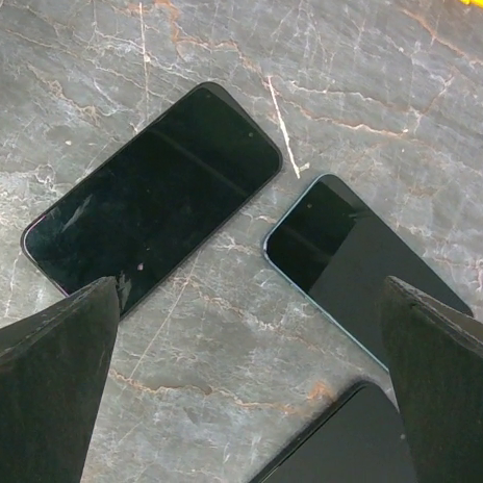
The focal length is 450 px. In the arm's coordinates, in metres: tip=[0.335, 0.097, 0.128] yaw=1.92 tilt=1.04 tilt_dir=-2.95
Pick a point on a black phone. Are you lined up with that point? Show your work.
Black phone: pixel (350, 447)
Spot straight below the gripper: (197, 289)
Gap right in the image ~ 0.092 m
Gap up in the image ~ -0.094 m
Image right, in the arm's axes = (cos(yaw), sin(yaw)) = (cos(1.92), sin(1.92)) = (-0.342, 0.940)
Image up, in the arm's axes = (-sin(yaw), cos(yaw)) = (-0.940, -0.342)
Move = gap right * image right + gap up * image up = 0.092 * (-0.342, 0.940) + (-0.094) * (-0.940, -0.342) = (0.057, 0.119) m
Target = tip + move = (0.335, 0.097) + (0.057, 0.119) = (0.392, 0.216) m
Length of the move = sqrt(0.057**2 + 0.119**2) = 0.132 m
Lined up (within 0.02 m)? 0.132 >= 0.02, so no
